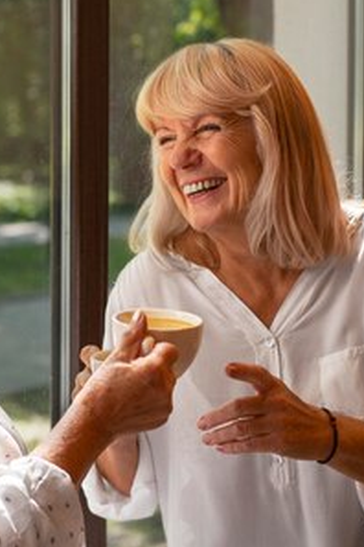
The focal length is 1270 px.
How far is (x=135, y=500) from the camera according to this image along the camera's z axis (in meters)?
1.91

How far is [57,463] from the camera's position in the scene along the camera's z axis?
4.50 ft

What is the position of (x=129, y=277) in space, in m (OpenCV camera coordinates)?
(-0.08, 0.01, 1.96)

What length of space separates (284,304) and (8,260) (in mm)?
729

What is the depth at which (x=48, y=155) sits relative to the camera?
232cm

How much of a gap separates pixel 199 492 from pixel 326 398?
0.23m

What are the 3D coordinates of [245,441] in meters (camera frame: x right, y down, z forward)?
(0.08, 0.21, 1.61)

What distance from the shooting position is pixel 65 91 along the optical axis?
2.28 m

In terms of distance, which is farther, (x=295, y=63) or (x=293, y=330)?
(x=295, y=63)

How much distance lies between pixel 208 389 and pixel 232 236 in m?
0.23

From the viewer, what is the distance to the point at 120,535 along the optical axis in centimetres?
263

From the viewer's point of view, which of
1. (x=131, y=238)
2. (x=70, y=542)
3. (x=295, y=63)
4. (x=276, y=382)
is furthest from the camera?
(x=295, y=63)

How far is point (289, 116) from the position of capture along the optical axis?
1.86 meters

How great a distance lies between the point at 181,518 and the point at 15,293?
2.33 ft

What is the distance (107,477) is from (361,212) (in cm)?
55

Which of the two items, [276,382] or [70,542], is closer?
[70,542]

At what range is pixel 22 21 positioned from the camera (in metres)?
2.36

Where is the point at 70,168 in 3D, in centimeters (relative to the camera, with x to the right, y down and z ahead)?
(-20, -19, 229)

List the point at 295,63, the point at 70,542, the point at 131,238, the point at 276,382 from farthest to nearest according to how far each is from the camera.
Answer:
1. the point at 295,63
2. the point at 131,238
3. the point at 276,382
4. the point at 70,542

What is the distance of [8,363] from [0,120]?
495 millimetres

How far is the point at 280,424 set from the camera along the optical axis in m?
1.63

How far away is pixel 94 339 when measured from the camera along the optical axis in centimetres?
236

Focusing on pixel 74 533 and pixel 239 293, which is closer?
pixel 74 533
